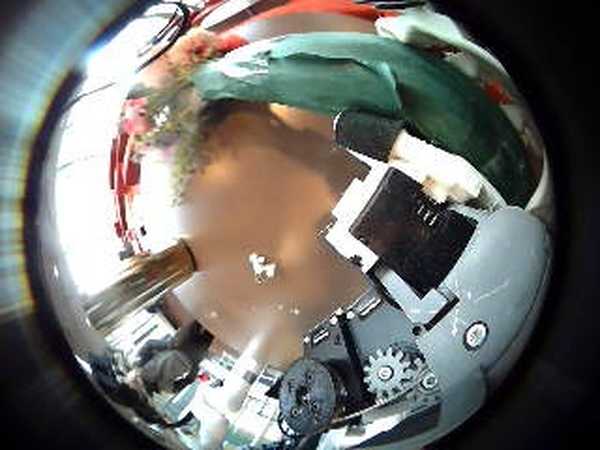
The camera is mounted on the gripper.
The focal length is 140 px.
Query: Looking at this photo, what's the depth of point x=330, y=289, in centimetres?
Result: Depth: 18.0 centimetres.
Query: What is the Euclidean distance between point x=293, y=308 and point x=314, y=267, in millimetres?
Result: Estimated: 95 millimetres.
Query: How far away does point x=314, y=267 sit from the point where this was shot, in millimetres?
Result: Its depth is about 179 millimetres.
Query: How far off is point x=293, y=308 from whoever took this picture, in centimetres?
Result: Approximately 21.2 centimetres.
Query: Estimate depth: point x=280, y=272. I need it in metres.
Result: About 0.199 metres from the camera.
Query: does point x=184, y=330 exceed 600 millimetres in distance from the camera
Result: yes
